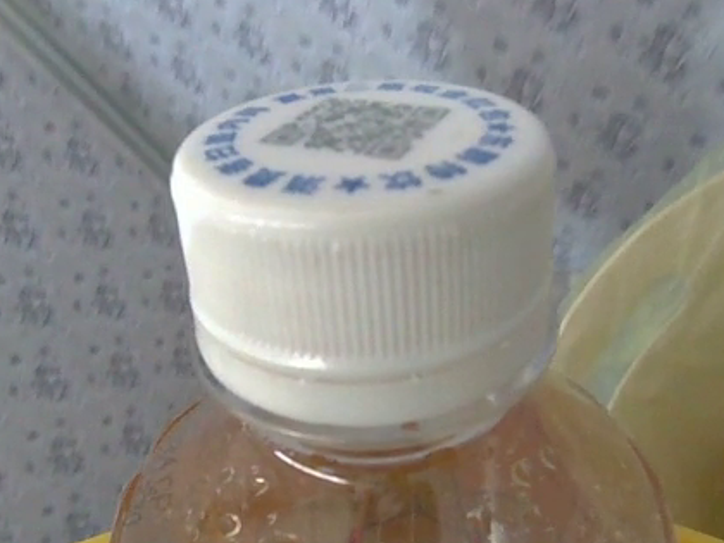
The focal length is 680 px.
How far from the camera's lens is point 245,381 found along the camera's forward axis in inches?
2.73

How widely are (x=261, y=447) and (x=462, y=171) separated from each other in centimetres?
3.7

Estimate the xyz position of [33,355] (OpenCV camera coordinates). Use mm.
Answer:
(-365, 94, 750)

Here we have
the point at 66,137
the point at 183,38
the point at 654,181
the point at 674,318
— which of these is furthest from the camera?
the point at 66,137

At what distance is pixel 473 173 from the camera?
0.065 m

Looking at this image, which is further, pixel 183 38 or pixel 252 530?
pixel 183 38

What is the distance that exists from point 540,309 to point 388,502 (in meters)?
0.026

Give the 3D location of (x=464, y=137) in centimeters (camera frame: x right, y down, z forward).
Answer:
(1.1, -1.4, 7.2)

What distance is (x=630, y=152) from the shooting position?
0.568 metres

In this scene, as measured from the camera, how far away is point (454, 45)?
561 mm

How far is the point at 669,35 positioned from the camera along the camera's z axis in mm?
474

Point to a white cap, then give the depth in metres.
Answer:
(361, 230), 0.060 metres

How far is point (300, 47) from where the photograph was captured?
2.090 feet

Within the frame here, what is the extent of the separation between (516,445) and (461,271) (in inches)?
0.91

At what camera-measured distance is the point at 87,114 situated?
81.4 centimetres

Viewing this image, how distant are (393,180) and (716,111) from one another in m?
0.524

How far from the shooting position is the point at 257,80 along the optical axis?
697 mm

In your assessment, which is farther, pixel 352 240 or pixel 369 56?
pixel 369 56
